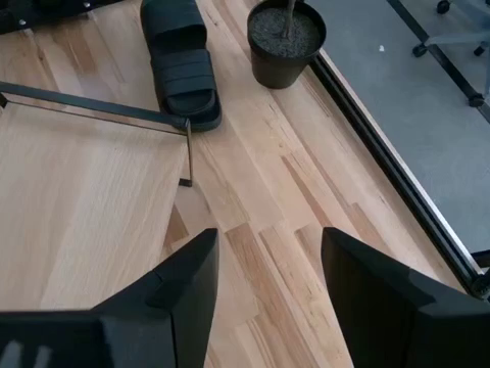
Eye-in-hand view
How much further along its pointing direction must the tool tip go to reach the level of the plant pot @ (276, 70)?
0.445 m.
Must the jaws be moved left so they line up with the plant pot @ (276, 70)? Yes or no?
No.
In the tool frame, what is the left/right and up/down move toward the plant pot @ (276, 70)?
Right: 0.039 m, then up: 0.041 m.
